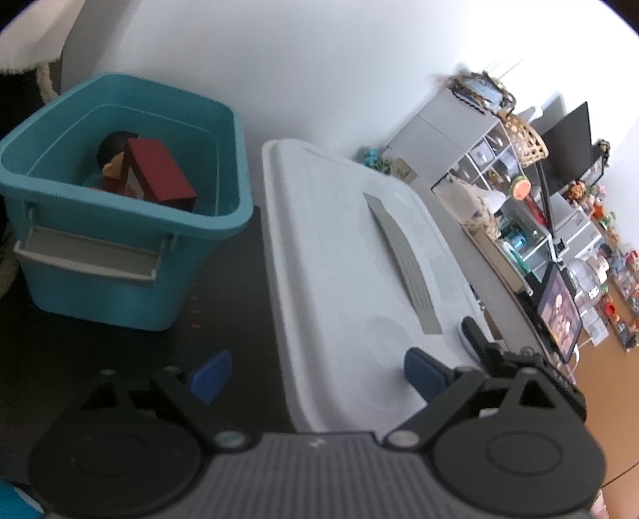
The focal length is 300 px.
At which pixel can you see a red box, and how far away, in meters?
(157, 175), 0.221 meters

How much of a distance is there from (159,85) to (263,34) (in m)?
0.17

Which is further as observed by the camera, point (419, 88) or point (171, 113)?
point (419, 88)

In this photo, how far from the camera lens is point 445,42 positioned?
0.37 m

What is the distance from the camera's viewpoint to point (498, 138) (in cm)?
39.9

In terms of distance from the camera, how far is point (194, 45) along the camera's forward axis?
0.987ft

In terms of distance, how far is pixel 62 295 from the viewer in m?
0.17

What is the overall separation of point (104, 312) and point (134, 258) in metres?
0.09

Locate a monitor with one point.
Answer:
(567, 139)

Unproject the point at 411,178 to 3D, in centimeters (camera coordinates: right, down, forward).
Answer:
(16.8, -18.3, 47.7)

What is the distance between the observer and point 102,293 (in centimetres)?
18.3

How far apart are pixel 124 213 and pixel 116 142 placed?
22.9cm

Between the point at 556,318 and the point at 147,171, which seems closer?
the point at 147,171

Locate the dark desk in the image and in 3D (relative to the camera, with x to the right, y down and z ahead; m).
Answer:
(239, 311), at (-0.085, 0.032, 0.333)

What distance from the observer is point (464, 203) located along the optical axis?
1.327 feet

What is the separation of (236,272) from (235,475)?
1.109 feet

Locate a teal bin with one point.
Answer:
[120, 224]

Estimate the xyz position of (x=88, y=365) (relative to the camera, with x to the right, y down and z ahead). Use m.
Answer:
(-0.189, 0.068, 0.190)

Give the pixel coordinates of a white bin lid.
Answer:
(347,260)

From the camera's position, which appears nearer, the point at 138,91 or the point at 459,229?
the point at 138,91

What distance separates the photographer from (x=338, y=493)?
4.4cm

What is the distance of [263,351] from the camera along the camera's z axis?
0.32 meters
